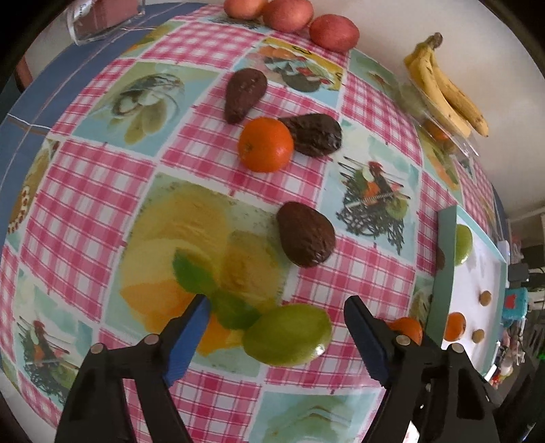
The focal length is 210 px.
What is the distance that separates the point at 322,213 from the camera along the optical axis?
0.156 metres

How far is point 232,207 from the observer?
0.453ft

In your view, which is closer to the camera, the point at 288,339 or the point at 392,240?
the point at 288,339

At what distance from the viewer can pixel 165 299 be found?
11.6cm

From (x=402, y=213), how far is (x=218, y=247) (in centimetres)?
17.6

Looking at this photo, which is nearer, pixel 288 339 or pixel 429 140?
pixel 288 339

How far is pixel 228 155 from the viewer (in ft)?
0.469

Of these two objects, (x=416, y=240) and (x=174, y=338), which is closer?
(x=174, y=338)

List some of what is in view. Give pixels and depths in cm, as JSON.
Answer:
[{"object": "smooth green apple", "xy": [287, 335], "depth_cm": 10.2}]

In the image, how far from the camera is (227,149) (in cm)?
14.4

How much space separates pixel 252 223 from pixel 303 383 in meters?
0.125

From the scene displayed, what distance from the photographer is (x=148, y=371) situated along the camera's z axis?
5.2 cm

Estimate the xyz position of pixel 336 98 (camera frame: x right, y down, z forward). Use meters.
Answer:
(0.066, -0.153, 0.183)

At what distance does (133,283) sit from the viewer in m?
0.111

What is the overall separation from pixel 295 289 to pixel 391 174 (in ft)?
0.507

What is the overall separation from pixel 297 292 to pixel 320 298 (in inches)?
0.72

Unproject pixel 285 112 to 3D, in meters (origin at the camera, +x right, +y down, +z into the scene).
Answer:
(0.009, -0.114, 0.163)

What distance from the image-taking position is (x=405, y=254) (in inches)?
6.85
